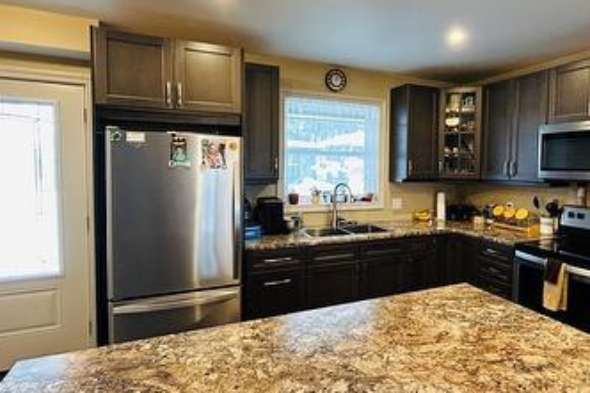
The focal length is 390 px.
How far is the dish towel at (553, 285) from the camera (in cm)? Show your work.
Edge pixels: (556, 259), (554, 312)
Actual span ≈ 35.2 cm
Span in pixels = sqrt((556 - 554)^2 + (312 - 259)^2) = 53 px
Depth = focal length * actual span / span in pixels = 390 * 35.2 / 53 = 259.0 cm
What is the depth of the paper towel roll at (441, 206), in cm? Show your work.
Edge pixels: (441, 191), (441, 221)
Actual span ≈ 32.3 cm
Span in pixels = 221 - 191 = 30 px
Depth = focal length * actual span / span in pixels = 390 * 32.3 / 30 = 419.9 cm
